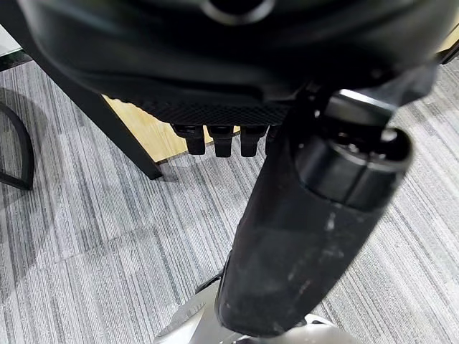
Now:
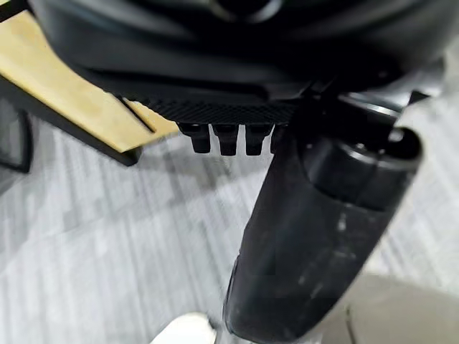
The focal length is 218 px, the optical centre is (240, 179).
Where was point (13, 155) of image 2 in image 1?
[8, 169]
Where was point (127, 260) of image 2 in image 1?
[162, 277]
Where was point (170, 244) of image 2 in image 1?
[209, 256]
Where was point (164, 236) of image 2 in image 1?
[202, 247]
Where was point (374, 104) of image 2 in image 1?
moved
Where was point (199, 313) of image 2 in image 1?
hidden
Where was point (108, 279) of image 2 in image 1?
[142, 301]
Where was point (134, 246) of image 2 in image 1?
[169, 261]
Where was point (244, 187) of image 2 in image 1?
hidden
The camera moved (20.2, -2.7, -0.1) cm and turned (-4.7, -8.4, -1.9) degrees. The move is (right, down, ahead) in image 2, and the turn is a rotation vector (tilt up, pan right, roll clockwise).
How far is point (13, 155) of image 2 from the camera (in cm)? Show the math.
Match in image 1: (8, 169)
Lens distortion: small
Without the rotation = (8, 169) rotated by (4.7, 8.4, 1.9) degrees = (67, 147)
Parallax in x = 67 − 13 = 54 px
Pixels from centre = 67 − 240 = -173 px
Depth = (focal length × move right − pixels from centre × move ahead) ÷ parallax = (218 × 20.2 − (-173) × (-0.1)) ÷ 54 = (4403.6 − 17.3) ÷ 54 = 4386.3 ÷ 54 = 81.2 cm
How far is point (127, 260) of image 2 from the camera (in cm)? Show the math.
Match in image 1: (162, 277)
Lens distortion: small
Without the rotation = (162, 277) rotated by (4.7, 8.4, 1.9) degrees = (196, 251)
Parallax in x = 196 − 127 = 69 px
Pixels from centre = 196 − 240 = -44 px
Depth = (focal length × move right − pixels from centre × move ahead) ÷ parallax = (218 × 20.2 − (-44) × (-0.1)) ÷ 69 = (4403.6 − 4.4) ÷ 69 = 4399.2 ÷ 69 = 63.8 cm
